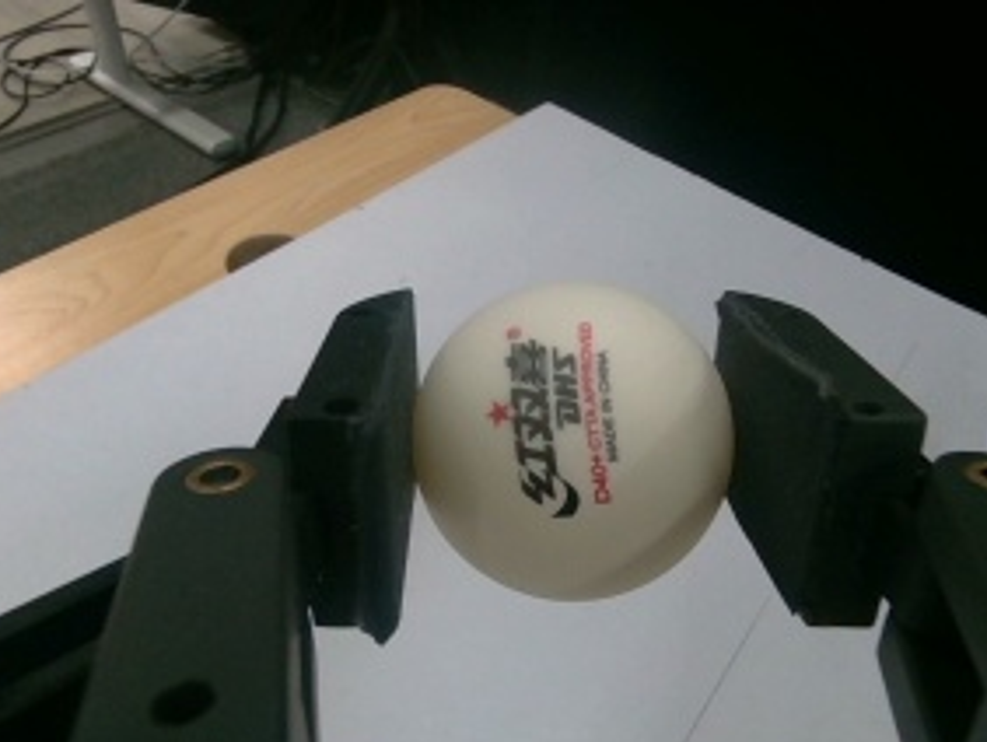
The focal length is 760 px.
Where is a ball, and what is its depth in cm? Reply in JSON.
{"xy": [572, 442], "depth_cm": 9.7}
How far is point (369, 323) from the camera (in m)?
0.104
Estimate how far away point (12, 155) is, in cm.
158.3
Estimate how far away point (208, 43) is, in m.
2.002
